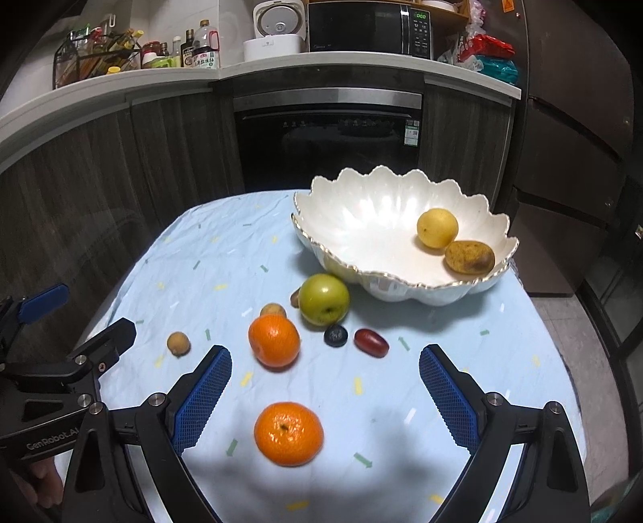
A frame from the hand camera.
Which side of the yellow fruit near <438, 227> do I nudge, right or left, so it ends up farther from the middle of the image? left
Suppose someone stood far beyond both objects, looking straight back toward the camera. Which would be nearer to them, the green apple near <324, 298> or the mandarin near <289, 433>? the green apple
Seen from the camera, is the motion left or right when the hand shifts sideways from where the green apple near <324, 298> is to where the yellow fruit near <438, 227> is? right
